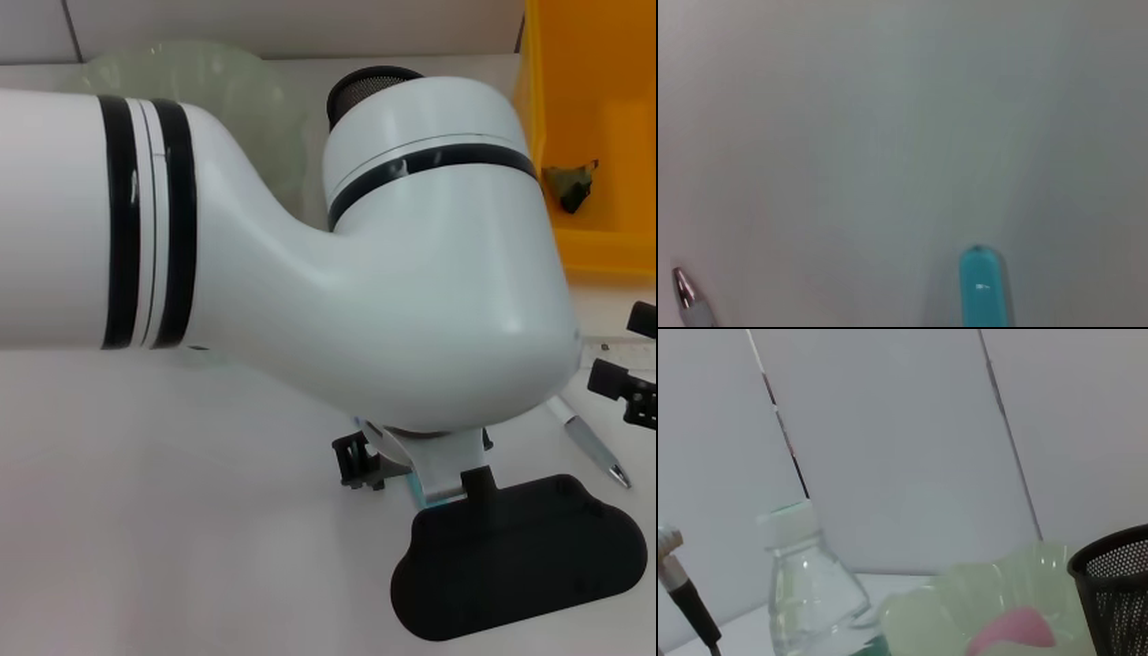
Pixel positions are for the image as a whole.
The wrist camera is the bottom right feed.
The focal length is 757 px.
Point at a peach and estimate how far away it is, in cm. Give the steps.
Position in the image: (1011, 631)
Edges: (974, 638), (1048, 624)
Size in the image = sqrt((1048 - 974)^2 + (638 - 624)^2) = 75 px
Actual size: about 5.1 cm
Distance = focal length * actual size / size in the image = 757 * 5.1 / 75 = 51.5 cm
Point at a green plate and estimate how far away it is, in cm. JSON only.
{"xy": [921, 623], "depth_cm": 60.0}
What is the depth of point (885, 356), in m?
0.79
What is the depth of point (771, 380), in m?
0.98
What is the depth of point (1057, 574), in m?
0.61
